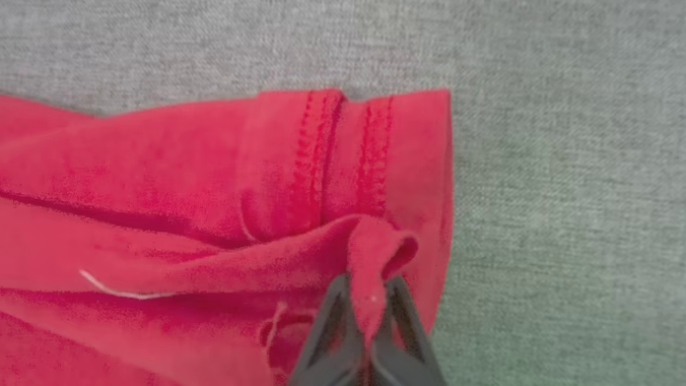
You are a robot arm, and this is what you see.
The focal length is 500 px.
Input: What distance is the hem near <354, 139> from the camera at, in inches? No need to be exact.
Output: Maybe 4 in.
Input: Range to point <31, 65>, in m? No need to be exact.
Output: Roughly 0.15 m.
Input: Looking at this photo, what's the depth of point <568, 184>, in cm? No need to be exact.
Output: It's roughly 12 cm from the lens.
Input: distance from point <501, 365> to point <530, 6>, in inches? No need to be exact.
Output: I get 4 in.
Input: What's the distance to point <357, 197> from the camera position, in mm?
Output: Roughly 109 mm.
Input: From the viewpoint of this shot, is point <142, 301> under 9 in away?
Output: Yes.
